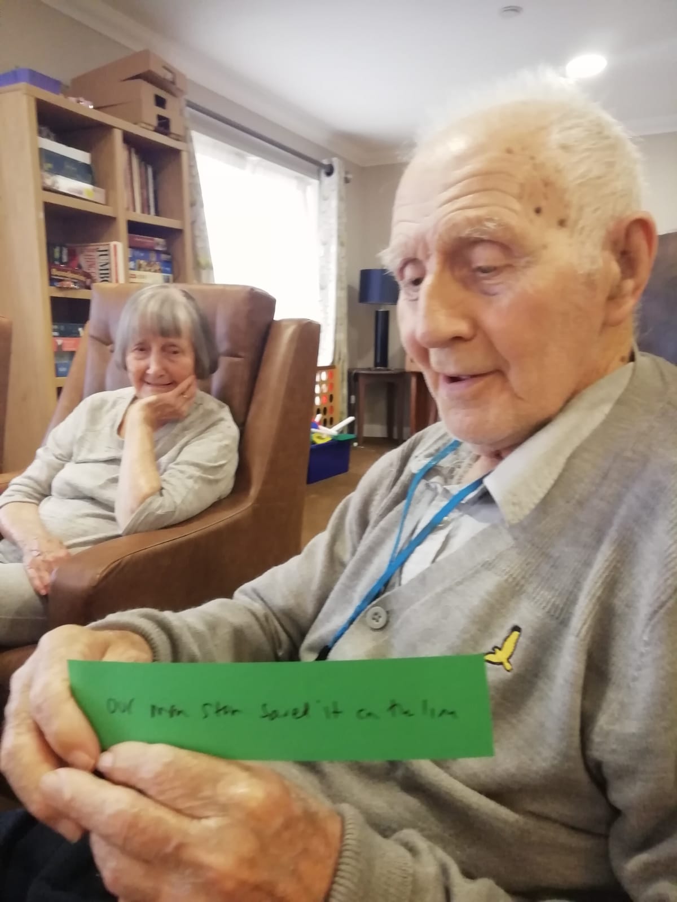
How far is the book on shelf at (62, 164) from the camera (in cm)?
251.8
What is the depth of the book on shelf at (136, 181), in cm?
293.9
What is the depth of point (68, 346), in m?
2.539
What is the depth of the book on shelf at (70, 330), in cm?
258.4
